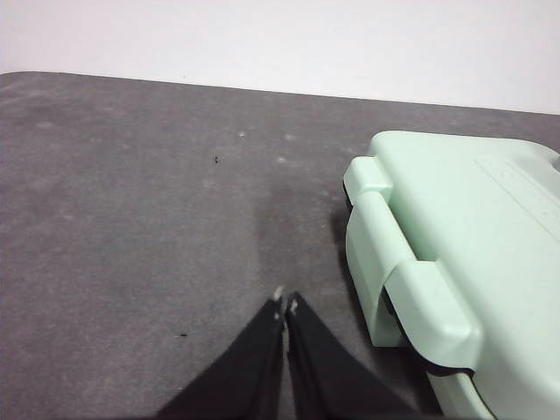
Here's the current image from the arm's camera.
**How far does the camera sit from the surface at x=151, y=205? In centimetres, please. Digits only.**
36.4

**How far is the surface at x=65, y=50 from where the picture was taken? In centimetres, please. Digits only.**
62.8

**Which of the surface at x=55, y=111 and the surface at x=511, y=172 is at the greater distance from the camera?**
surface at x=55, y=111

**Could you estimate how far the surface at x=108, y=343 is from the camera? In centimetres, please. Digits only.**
23.9

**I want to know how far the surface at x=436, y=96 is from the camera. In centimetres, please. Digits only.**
72.4

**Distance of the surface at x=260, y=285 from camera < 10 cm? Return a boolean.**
false

